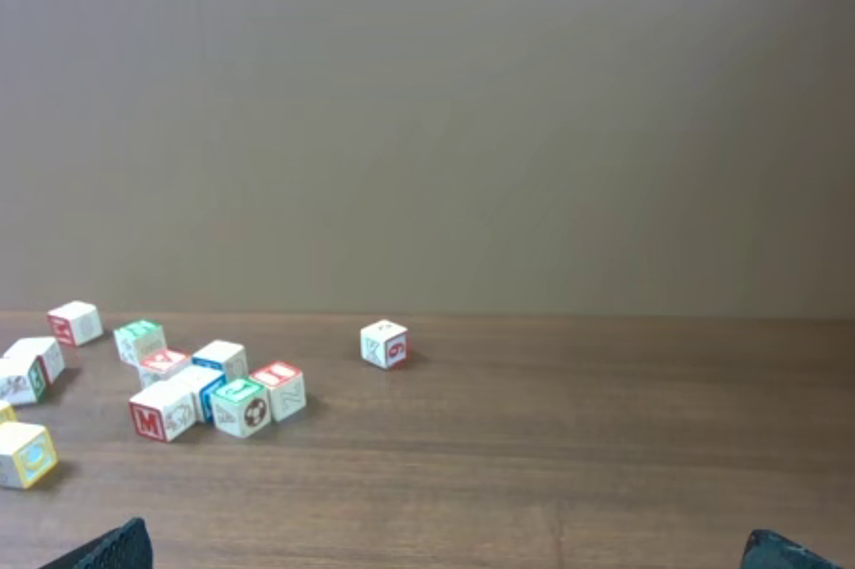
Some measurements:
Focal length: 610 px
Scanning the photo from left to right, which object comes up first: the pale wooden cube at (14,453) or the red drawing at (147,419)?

the pale wooden cube

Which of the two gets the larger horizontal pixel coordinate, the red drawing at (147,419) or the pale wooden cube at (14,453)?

the red drawing

